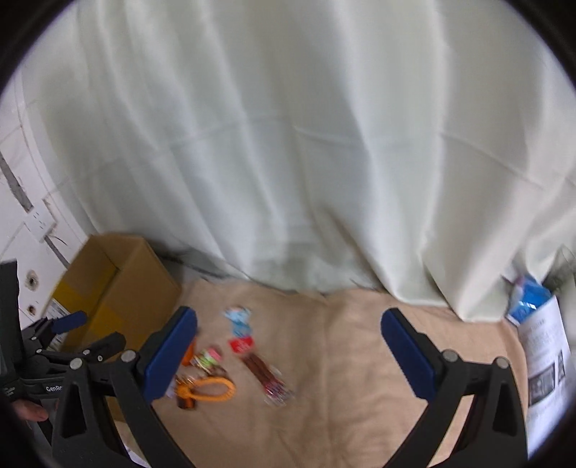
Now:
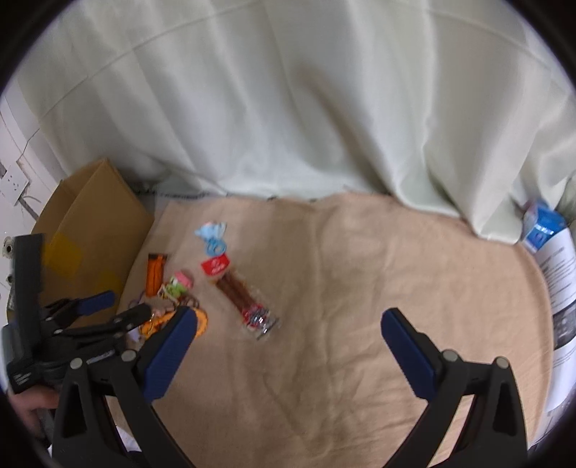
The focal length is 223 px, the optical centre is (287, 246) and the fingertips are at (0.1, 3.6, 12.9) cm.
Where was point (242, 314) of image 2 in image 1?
[263, 386]
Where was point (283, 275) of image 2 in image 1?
[297, 358]
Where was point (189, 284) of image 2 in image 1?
[219, 358]
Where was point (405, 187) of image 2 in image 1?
[401, 286]
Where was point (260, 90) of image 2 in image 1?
[286, 202]
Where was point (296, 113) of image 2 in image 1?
[315, 225]
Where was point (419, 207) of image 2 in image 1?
[412, 302]
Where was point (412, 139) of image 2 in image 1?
[410, 245]
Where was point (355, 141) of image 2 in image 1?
[362, 251]
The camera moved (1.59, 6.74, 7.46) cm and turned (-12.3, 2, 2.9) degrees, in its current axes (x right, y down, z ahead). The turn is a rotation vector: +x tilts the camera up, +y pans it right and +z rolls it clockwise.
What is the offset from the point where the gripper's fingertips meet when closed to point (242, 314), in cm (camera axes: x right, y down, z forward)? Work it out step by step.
Match in image 1: (263, 386)
Lens distortion: significant, but it mostly cancels in the depth
Without the rotation = (263, 386) rotated by (12.3, -2, -2.9) degrees = (263, 328)
Parallax in x = 263 - 242 = 21 px
Pixels from centre = 263 - 287 = -24 px
Depth = (focal length · move right - pixels from centre · move ahead) / parallax = (223 · 1.59 - (-24) · 7.46) / 21 = (354.57 - (-179.04)) / 21 = 533.61 / 21 = 25.4 cm
Right of the camera ≈ -5.5 cm
Down from the camera ≈ 8.1 cm
From the fingertips = (right, down, depth) - fingertips = (-5.5, 8.1, 25.4) - (0.1, 3.6, 12.9) = (-5.6, 4.5, 12.5) cm
Between the fingers? no
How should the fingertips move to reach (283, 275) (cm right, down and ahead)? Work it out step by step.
Match in image 1: (297, 358)
Lens distortion: too large to triangulate
Depth by eye ≈ 27.4 cm
Right of the camera = (x - centre x) · depth / focal length = (283 - 287) · 27.4 / 223 = -0.5 cm
Down from the camera = (y - centre y) · depth / focal length = (275 - 246) · 27.4 / 223 = 3.6 cm
From the fingertips = (right, down, depth) - fingertips = (-0.5, 3.6, 27.4) - (0.1, 3.6, 12.9) = (-0.6, 0.0, 14.5) cm
Between the fingers? no
